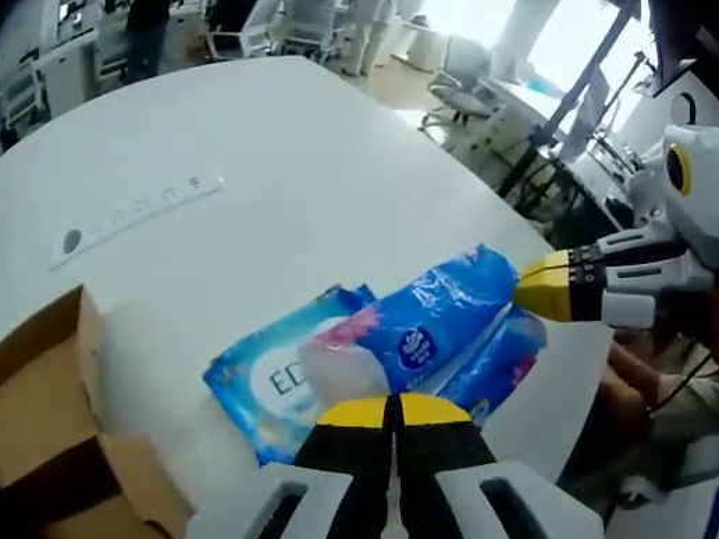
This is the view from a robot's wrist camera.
The distance between the lens and pixel (404, 184) is 46 centimeters.
The distance between the lens and pixel (467, 332) is 13 centimeters.
The distance between the lens and pixel (572, 211) is 130 centimeters.
